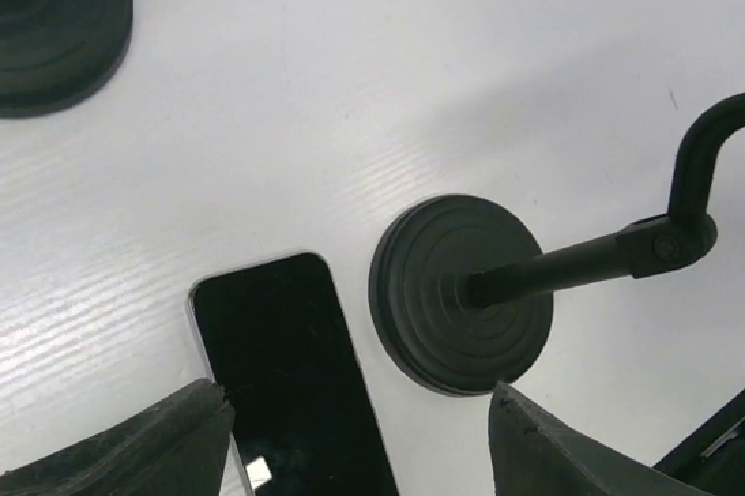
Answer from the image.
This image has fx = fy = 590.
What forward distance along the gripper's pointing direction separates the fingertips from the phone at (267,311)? roughly 0.101 m
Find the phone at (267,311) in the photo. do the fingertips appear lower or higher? lower
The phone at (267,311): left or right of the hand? left
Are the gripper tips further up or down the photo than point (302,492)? up
